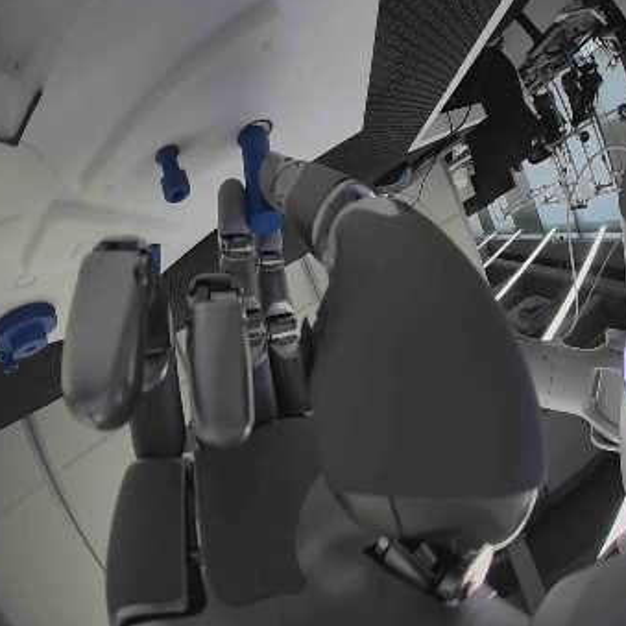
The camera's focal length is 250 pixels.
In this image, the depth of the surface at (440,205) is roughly 124 centimetres.
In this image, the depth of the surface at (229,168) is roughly 15 centimetres.
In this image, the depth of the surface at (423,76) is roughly 17 centimetres.
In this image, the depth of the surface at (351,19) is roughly 8 centimetres.
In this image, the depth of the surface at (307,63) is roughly 10 centimetres.
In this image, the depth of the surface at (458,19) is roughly 11 centimetres.
